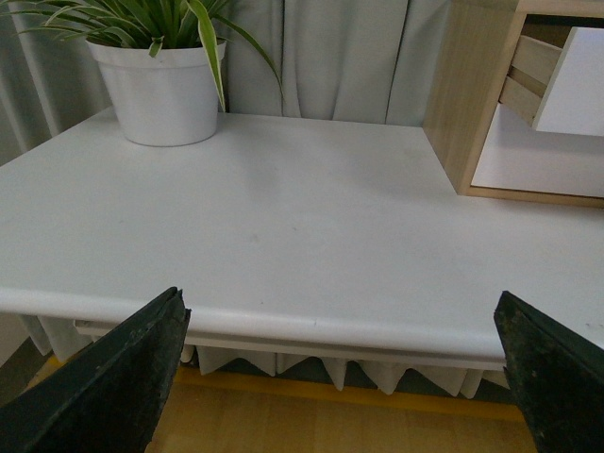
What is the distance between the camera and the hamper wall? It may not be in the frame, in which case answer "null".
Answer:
null
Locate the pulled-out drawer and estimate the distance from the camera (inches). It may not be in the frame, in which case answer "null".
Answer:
x=576, y=90, 12.0 inches
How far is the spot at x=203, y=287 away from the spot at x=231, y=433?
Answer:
29.9 inches
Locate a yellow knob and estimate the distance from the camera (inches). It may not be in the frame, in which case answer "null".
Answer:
null
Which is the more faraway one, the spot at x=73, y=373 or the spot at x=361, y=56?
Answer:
The spot at x=361, y=56
